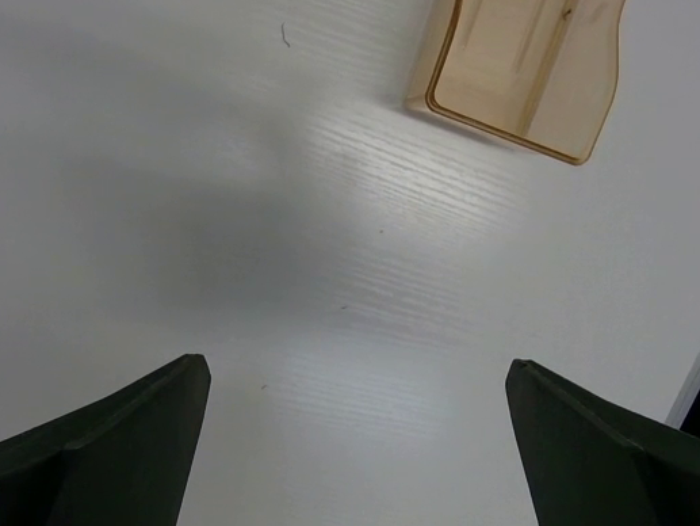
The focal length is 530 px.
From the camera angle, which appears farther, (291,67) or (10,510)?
(291,67)

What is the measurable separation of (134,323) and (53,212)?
70 mm

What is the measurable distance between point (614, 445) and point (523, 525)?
32.5cm

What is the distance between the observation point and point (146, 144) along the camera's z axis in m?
0.28

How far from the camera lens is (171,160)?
27.8 centimetres

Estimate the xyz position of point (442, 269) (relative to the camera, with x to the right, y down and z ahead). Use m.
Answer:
(0.053, 0.004, 0.308)

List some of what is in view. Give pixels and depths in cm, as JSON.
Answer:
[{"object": "pale amber-toned open tray", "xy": [526, 57], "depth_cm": 28.7}]

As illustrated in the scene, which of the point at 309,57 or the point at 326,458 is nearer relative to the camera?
the point at 309,57

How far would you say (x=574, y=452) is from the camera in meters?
0.10

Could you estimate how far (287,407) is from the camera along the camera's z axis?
31.7 cm

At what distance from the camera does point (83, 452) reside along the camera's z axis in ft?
0.27

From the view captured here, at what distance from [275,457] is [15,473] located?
27.2 centimetres

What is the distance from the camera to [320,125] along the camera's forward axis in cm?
28.3

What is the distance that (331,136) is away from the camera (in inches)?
11.20

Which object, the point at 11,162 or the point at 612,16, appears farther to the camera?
the point at 11,162

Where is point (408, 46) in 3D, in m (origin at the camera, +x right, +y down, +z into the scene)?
(0.030, -0.111, 0.279)

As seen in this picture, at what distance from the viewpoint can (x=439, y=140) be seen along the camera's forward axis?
0.29 metres

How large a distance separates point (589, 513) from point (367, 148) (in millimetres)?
225
